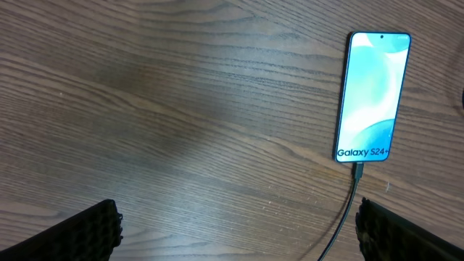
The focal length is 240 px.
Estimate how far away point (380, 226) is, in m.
0.074
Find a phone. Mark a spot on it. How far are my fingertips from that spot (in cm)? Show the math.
Where the fingertips would meet: pixel (230, 214), depth ≈ 9.5 cm
Phone: pixel (375, 61), depth ≈ 27.2 cm
Ahead = object depth − fingertip depth = 27.2 − 9.5 = 17.7 cm
Right of the fingertips ≈ 16.8 cm
Down from the fingertips ≈ -11.4 cm
Total distance = √(ahead² + right² + down²) = √(17.7² + 16.8² + (-11.4)²) = 26.9 cm
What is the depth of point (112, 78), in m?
0.248
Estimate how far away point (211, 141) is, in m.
0.280
